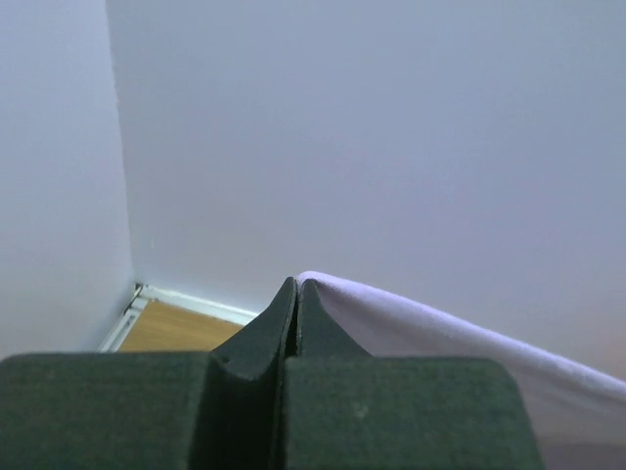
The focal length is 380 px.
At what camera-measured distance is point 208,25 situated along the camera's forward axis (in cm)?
47.3

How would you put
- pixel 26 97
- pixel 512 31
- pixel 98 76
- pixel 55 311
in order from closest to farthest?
pixel 26 97 → pixel 512 31 → pixel 98 76 → pixel 55 311

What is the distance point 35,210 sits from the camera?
1.437ft

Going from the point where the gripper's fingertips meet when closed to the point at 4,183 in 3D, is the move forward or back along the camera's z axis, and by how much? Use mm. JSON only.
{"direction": "forward", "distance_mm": 234}

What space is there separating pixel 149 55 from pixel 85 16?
0.272 ft

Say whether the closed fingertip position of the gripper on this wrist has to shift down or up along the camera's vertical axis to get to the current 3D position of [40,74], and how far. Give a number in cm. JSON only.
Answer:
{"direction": "up", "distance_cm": 18.8}

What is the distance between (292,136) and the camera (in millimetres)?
543

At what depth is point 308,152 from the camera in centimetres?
55.4

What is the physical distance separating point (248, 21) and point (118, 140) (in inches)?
10.62

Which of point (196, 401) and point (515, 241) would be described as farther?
point (515, 241)

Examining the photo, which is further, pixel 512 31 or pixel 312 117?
pixel 312 117

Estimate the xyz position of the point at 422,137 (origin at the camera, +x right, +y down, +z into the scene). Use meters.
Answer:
(0.144, -0.138, 0.518)

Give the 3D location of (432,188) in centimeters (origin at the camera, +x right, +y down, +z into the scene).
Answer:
(17.1, -7.5, 55.9)

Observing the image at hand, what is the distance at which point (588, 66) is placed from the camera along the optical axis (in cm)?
44.1

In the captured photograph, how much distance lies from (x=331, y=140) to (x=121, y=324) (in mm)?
505

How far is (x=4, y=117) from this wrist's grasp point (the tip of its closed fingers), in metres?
0.384

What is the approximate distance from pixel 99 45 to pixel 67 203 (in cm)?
20.2

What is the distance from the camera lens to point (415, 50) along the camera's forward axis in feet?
1.500

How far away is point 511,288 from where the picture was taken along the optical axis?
645 mm

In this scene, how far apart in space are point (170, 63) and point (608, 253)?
694 mm

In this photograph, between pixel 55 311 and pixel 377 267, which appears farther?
pixel 377 267

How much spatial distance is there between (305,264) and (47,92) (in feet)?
1.426

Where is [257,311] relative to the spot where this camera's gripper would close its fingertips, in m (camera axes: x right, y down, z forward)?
(-0.110, 0.127, 0.624)

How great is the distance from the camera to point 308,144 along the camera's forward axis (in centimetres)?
54.7

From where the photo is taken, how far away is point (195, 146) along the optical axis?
57.4 cm

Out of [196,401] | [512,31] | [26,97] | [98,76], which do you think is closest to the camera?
[196,401]

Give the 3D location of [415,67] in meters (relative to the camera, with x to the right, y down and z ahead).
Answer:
(0.122, -0.212, 0.468)
